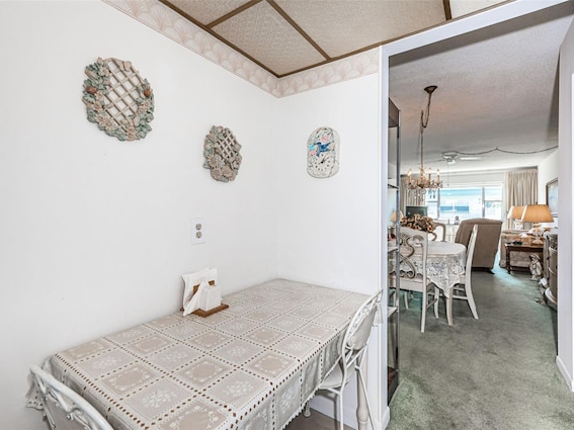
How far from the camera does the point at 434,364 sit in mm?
2250

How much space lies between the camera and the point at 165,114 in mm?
1337

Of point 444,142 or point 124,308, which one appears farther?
point 444,142

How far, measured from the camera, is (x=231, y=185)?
1.70 metres

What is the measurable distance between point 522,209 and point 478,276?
6.83 ft

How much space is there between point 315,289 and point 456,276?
2.10 m

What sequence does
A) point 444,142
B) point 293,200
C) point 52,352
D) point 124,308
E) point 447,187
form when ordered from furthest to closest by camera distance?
point 447,187, point 444,142, point 293,200, point 124,308, point 52,352

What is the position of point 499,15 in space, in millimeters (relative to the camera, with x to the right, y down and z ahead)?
(993, -930, 1286)

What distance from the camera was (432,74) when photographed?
7.60 feet

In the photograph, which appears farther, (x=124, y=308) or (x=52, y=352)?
(x=124, y=308)

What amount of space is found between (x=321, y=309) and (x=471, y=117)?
3.40 m

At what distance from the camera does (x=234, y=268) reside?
1714 mm

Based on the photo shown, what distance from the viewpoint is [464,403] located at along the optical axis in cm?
180

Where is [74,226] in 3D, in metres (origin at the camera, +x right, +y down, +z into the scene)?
(-0.80, 0.04, 1.04)

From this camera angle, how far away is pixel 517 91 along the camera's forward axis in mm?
2656

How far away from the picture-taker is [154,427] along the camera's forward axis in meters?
0.65

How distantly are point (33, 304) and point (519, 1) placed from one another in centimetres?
227

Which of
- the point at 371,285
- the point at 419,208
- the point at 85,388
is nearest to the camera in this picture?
the point at 85,388

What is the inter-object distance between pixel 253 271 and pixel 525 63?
8.56ft

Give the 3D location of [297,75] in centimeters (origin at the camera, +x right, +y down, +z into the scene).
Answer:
(7, -98, 193)

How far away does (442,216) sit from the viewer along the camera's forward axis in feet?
29.0

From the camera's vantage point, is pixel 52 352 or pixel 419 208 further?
pixel 419 208

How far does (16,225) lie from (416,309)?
3.84m
